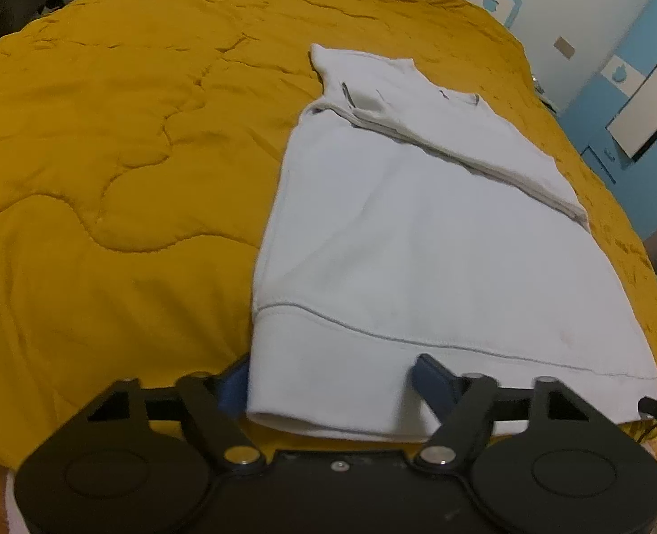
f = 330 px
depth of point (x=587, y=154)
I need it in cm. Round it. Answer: It's roughly 157 centimetres from the lens.
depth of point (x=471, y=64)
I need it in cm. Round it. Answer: It's roughly 87 centimetres from the lens.
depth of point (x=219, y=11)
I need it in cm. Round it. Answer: It's roughly 44 centimetres from the lens.
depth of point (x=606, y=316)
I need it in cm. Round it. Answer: It's roughly 26 centimetres from the lens.
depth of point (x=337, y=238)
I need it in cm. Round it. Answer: It's roughly 18 centimetres from the lens.
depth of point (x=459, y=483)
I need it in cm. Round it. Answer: It's roughly 5 centimetres from the lens.
